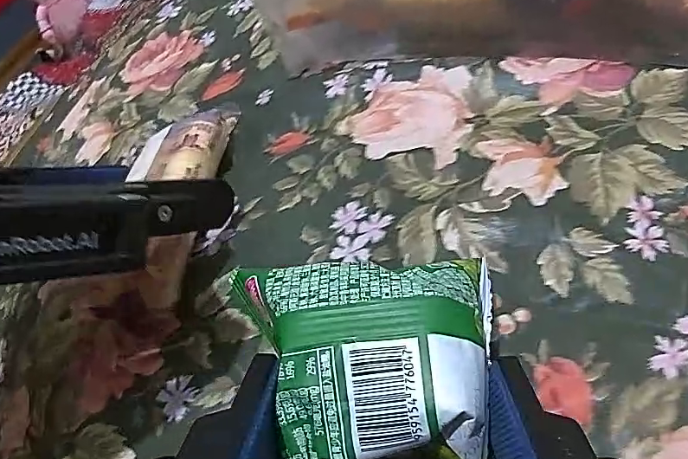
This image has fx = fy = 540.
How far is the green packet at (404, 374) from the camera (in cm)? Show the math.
Actual size ~ 4.3 cm
Opposite edges: (279, 374), (486, 374)
Size in pixels = 486 - 279 = 207 px
Depth = focal length * actual size / size in pixels = 540 * 4.3 / 207 = 11.2 cm
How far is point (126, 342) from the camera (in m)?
0.178
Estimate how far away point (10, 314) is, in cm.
22.5
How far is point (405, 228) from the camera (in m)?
0.176
